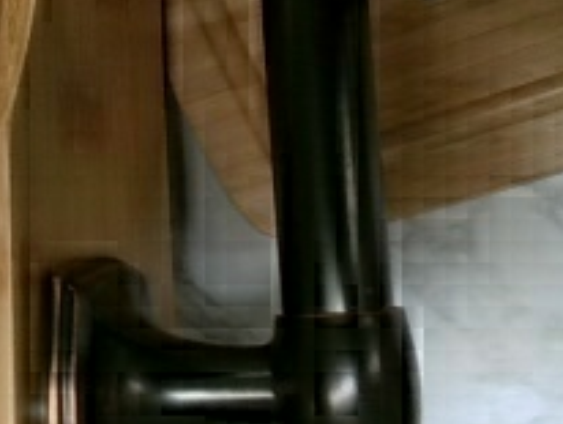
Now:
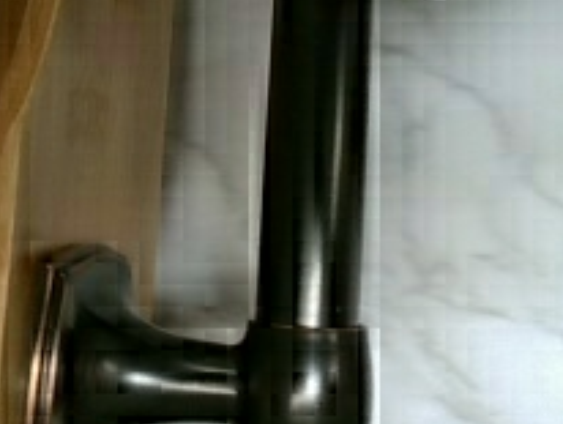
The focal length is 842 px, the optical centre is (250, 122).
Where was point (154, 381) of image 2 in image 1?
moved
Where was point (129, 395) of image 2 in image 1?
moved
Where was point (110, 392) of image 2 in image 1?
moved
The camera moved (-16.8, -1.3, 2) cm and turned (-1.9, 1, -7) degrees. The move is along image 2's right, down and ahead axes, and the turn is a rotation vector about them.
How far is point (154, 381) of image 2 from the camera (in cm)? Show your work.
Match in image 1: it moved, so can't triangulate
Depth by eye ≈ 13.7 cm
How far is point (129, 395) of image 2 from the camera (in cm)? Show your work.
Match in image 1: it moved, so can't triangulate
Depth by eye ≈ 13.6 cm
